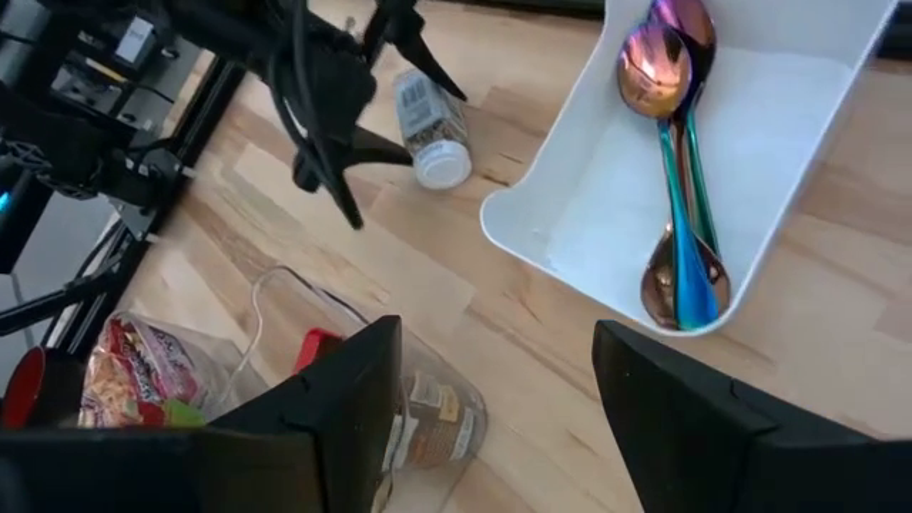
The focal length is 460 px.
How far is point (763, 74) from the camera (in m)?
0.280
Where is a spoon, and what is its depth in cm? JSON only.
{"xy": [653, 59], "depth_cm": 27.6}
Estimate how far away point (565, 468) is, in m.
0.281
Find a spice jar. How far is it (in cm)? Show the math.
Location: (432, 121)
Edges: (402, 135), (463, 122)
Apparent size = √((463 - 402)² + (135 - 122)²) = 62 px
True size ≈ 5.1 cm
Depth = focal length · true size / apparent size = 460 · 5.1 / 62 = 37.8 cm
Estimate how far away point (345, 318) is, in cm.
41.7
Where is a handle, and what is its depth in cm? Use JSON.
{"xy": [694, 298], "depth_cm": 22.3}
